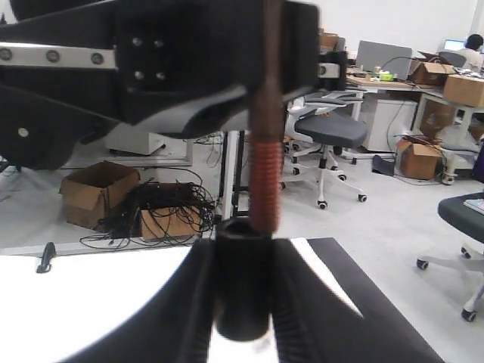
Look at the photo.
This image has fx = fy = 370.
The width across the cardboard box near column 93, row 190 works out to 332 mm.
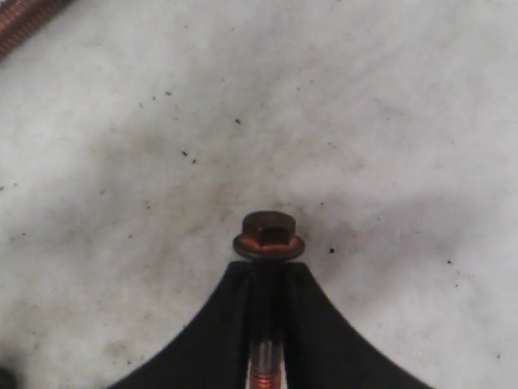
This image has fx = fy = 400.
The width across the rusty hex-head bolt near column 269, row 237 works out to 17 mm.
